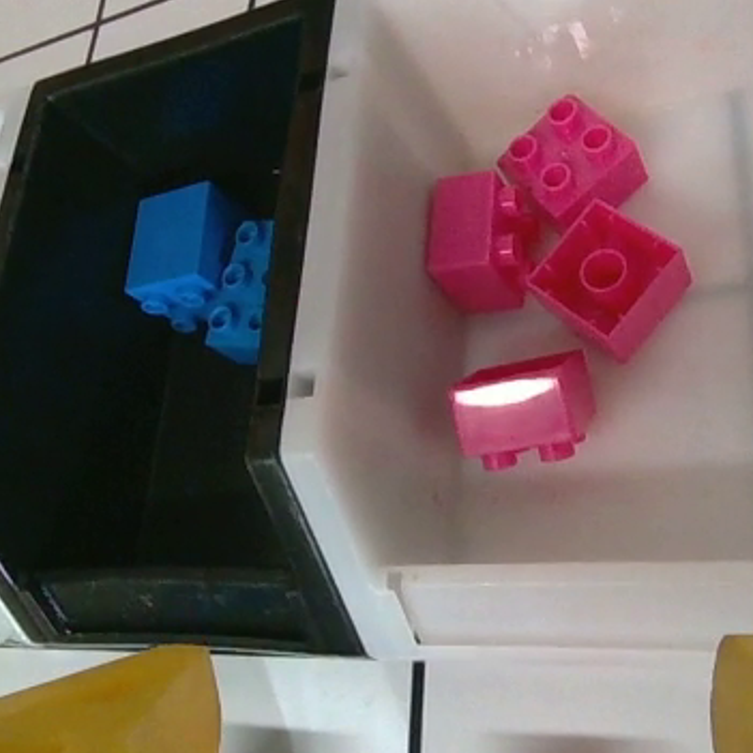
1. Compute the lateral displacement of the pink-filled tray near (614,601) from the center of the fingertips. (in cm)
3.5 right
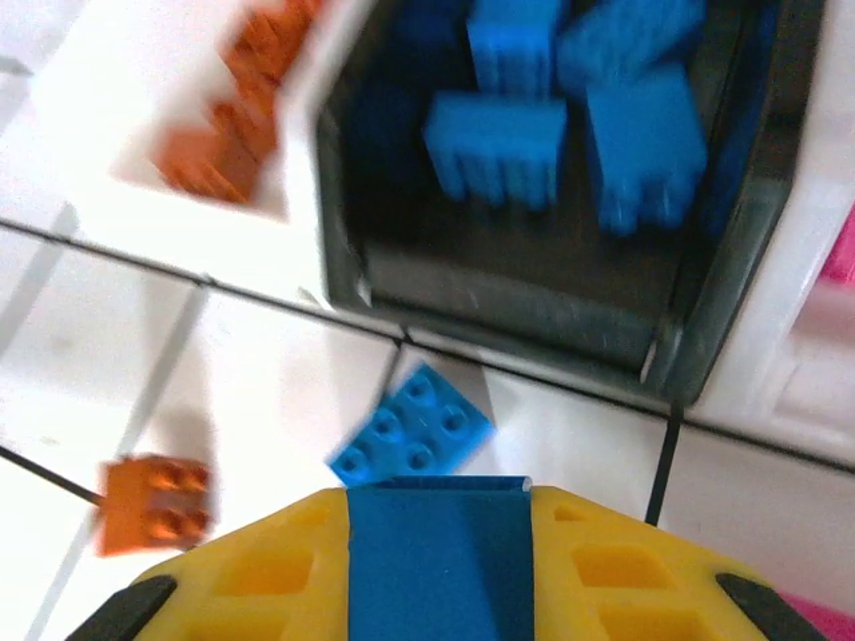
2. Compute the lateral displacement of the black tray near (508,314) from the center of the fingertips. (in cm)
2.2 right
